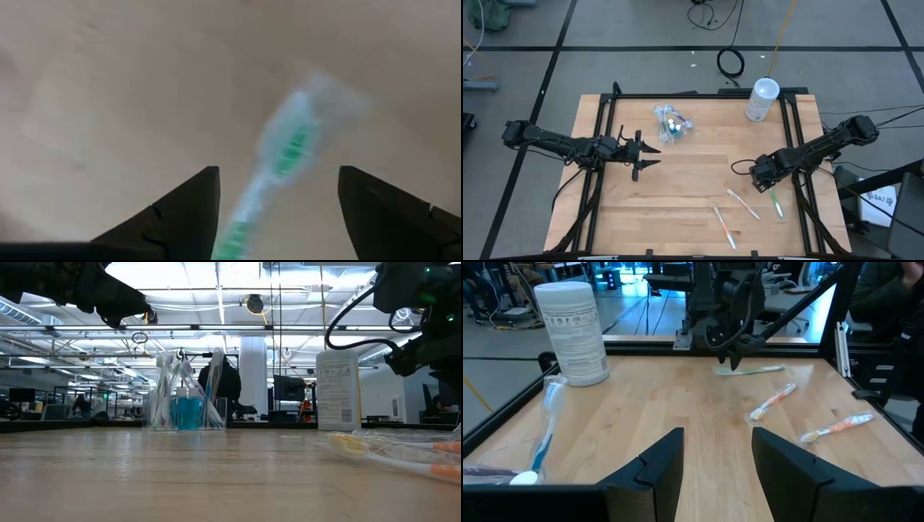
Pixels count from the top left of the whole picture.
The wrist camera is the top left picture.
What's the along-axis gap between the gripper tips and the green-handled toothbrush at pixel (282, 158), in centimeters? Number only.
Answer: 3.0
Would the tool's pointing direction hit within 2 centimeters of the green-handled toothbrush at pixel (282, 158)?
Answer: yes
